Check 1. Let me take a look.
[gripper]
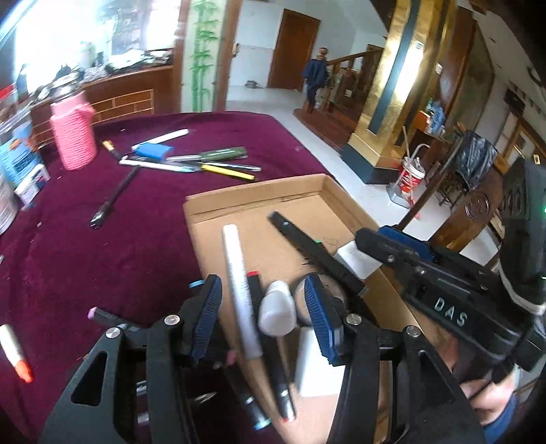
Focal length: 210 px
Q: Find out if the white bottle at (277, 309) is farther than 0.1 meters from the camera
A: yes
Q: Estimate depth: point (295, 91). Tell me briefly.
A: Point (295, 91) sits about 4.293 meters away.
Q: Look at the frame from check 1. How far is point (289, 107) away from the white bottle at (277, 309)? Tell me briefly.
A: They're about 3.715 meters apart.
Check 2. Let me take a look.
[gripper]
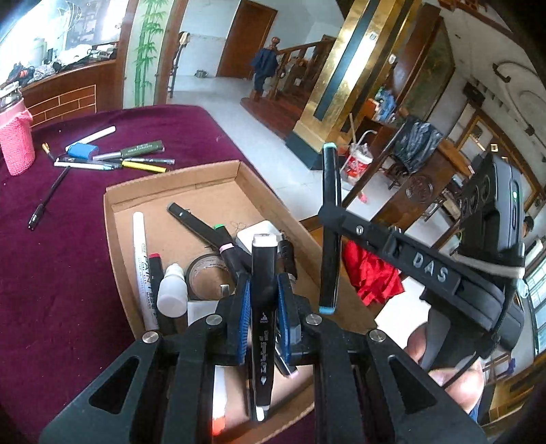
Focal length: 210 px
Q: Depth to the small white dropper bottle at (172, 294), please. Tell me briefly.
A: The depth is 0.154 meters.
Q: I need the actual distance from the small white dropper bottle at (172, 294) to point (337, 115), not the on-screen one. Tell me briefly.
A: approx 1.960 meters
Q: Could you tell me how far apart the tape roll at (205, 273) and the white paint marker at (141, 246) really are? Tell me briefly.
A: They're about 0.077 meters apart.
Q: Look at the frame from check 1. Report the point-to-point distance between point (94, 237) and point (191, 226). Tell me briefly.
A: It's about 0.142 meters.
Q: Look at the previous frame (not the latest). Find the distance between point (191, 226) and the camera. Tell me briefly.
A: It's roughly 0.202 meters from the lens.
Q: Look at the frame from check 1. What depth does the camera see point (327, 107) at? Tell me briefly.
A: It's 2.792 meters away.
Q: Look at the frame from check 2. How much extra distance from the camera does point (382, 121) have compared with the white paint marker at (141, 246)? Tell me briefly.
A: Depth difference is 1.692 meters.
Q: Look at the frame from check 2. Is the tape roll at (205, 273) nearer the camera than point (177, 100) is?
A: yes
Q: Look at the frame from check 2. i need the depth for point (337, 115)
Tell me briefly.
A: It's about 1.637 meters away.
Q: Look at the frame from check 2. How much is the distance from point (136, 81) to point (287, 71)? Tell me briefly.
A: Around 2.830 meters.
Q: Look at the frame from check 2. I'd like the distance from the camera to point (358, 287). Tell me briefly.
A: 0.599 meters from the camera.
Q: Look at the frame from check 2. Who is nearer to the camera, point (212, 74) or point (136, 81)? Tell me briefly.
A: Point (136, 81) is nearer.
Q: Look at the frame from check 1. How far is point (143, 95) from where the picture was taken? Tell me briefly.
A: I'd say 0.772 meters.
